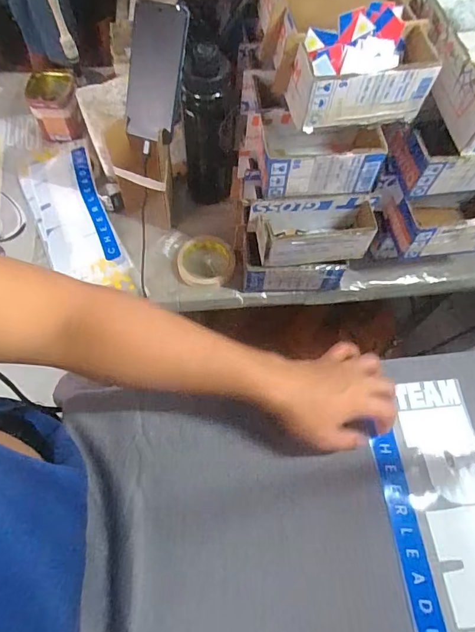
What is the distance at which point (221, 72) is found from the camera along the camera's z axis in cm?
56.5

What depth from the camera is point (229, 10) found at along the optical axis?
2.195 feet

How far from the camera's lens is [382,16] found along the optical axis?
1.589 ft

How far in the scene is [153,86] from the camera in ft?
3.436

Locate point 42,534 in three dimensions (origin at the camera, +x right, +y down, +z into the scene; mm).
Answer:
(-145, 162, 315)

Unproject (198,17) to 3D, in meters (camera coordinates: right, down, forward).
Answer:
(-0.067, -0.519, 0.716)

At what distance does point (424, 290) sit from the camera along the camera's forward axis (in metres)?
0.748

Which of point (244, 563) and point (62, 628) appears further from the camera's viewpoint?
point (244, 563)

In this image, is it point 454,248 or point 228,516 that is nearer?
point 228,516

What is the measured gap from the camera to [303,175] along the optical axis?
1.790 feet

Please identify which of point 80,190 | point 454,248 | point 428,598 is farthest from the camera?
point 80,190

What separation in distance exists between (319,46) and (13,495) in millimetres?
553

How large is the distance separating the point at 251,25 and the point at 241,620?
2.668ft

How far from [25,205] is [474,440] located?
0.801 metres

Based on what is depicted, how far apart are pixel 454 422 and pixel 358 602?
216 millimetres

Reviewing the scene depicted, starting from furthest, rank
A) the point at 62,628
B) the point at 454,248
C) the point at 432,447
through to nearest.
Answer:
the point at 454,248
the point at 432,447
the point at 62,628

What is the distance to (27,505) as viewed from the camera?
0.291m

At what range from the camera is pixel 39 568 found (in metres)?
0.311

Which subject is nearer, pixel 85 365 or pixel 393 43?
pixel 85 365

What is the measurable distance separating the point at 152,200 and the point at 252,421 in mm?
487

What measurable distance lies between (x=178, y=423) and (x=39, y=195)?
1.794ft

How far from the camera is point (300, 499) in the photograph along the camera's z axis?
0.452 metres

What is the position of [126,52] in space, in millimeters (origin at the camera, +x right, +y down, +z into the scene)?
(-213, -505, 785)
